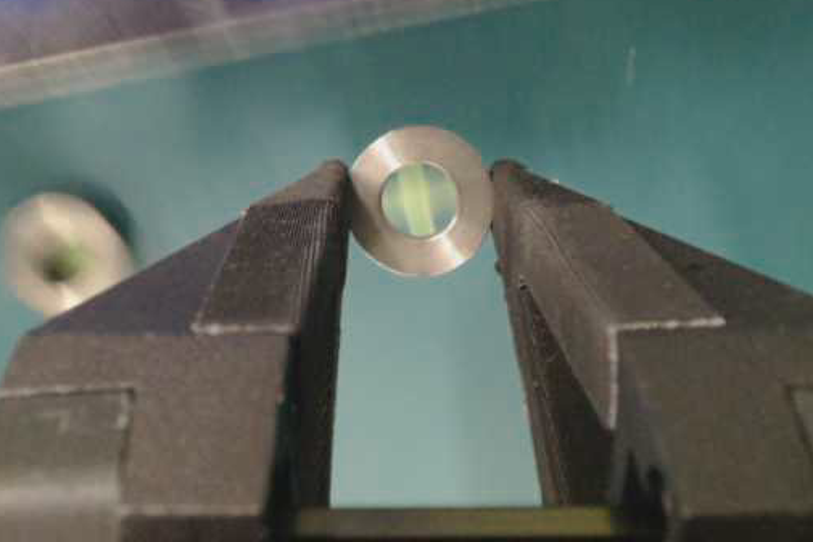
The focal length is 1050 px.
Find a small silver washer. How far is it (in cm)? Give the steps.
Pixel: (408, 256)
Edge pixels: (421, 127), (421, 275)
Size in pixels = 275 - 127 = 148 px
True size ≈ 2.3 cm
Depth = focal length × true size / size in pixels = 1050 × 2.3 / 148 = 16.3 cm
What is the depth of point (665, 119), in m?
0.216
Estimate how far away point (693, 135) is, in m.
0.217
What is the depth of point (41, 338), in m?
0.086
